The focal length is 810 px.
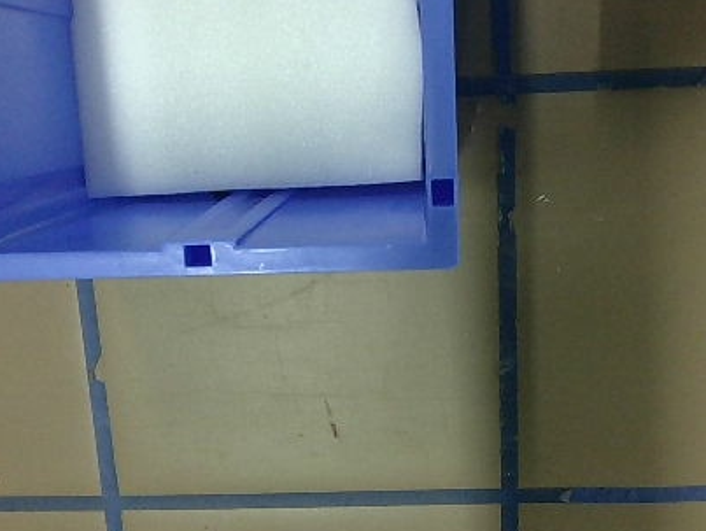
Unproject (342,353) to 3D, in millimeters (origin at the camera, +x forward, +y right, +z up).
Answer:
(465, -6, -50)

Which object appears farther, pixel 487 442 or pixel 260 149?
pixel 487 442

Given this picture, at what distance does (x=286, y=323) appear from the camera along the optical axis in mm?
464

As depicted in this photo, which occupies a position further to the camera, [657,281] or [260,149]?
[657,281]

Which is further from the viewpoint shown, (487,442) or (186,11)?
(487,442)

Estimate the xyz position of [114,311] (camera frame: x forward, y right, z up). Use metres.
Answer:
(0.473, -0.136, -0.026)

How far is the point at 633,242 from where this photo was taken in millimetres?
434

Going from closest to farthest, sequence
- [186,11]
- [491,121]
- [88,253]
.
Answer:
[88,253] < [186,11] < [491,121]

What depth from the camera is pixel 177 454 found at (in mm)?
491

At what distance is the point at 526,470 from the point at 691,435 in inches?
3.78

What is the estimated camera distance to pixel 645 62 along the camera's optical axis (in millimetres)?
411

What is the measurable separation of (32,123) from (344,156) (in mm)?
143

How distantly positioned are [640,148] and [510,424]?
0.563 ft

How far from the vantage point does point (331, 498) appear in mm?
488

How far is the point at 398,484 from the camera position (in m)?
0.48

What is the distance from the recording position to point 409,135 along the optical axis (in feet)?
1.31

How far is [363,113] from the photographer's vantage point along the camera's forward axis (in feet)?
1.31

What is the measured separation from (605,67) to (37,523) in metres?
0.43

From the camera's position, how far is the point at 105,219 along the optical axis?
38.5cm

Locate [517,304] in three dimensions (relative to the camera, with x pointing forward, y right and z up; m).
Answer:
(0.448, 0.092, -0.022)

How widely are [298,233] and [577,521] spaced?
0.27 m

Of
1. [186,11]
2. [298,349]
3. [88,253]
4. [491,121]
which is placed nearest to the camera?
[88,253]

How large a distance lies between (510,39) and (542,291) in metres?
0.14
